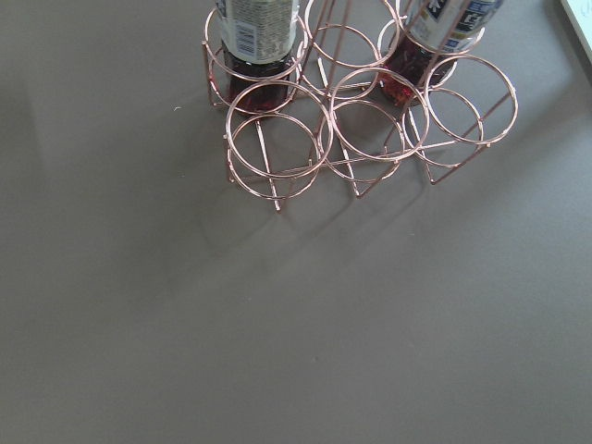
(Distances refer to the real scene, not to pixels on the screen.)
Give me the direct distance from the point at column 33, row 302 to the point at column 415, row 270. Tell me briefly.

Around 14.8 inches.

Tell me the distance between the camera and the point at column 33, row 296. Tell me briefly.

Roughly 15.7 inches.

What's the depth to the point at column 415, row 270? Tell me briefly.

Somewhere near 17.9 inches.

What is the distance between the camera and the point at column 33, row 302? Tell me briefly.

Close to 15.6 inches.

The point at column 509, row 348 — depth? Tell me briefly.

17.7 inches, roughly.

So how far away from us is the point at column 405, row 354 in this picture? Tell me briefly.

Approximately 17.1 inches.

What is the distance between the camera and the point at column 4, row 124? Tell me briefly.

17.0 inches from the camera.

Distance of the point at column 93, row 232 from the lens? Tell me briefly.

Looks like 16.5 inches.

